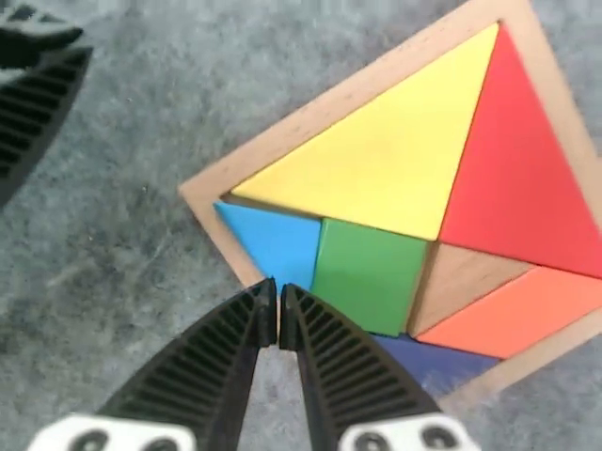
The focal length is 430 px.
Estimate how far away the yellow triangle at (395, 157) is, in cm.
13.8
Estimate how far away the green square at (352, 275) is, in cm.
14.8
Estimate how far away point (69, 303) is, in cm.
14.6
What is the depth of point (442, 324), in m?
0.15
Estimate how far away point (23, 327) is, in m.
0.15
